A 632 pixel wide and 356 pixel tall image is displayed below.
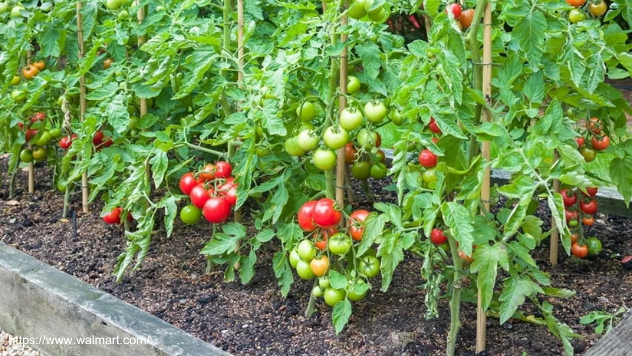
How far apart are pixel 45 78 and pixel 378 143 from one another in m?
1.59

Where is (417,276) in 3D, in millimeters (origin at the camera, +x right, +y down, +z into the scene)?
(379, 369, 2777)

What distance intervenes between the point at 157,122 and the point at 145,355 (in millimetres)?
1224

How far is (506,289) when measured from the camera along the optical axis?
1937 mm

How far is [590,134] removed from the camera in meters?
2.59

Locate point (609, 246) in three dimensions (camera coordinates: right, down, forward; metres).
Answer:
(1.22, 0.28, 3.07)

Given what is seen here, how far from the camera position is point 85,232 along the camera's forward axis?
3.39 meters

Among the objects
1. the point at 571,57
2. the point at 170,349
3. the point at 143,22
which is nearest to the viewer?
the point at 571,57

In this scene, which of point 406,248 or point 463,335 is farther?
point 463,335

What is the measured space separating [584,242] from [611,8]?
88cm

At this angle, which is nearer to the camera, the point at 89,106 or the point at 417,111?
the point at 417,111

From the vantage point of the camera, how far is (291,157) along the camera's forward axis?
8.39 ft

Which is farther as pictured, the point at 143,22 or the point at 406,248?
the point at 143,22

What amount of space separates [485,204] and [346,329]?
27.0 inches

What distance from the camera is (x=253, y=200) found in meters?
3.63

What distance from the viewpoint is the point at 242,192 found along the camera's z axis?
2379 millimetres

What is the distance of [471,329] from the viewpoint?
234 cm

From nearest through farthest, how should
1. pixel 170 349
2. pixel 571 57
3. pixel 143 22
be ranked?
1. pixel 571 57
2. pixel 170 349
3. pixel 143 22

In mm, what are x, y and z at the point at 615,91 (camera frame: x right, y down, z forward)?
(968, -278, 2395)

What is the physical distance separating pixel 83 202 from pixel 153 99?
27.4 inches

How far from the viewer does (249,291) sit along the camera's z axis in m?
2.76

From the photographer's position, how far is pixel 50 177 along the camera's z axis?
4180 mm

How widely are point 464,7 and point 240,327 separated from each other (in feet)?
4.14
